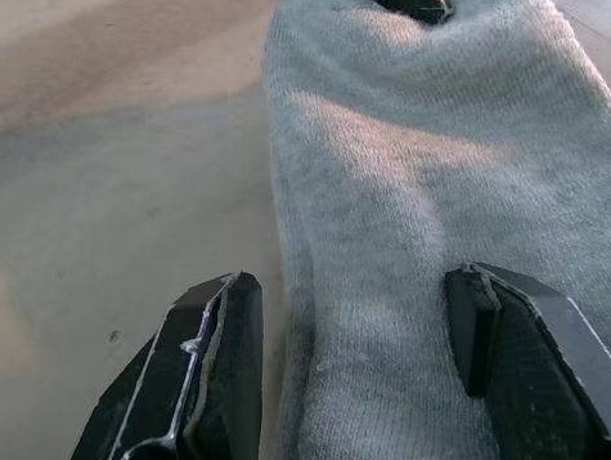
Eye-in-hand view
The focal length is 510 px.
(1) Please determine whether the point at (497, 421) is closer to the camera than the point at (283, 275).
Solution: Yep
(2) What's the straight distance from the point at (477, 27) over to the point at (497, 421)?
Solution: 8.9 cm
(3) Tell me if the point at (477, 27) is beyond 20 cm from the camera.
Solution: Nope
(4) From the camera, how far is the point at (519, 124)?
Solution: 11.3 cm
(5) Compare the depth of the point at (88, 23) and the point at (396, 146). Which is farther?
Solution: The point at (88, 23)
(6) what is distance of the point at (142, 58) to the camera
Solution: 19.6 cm
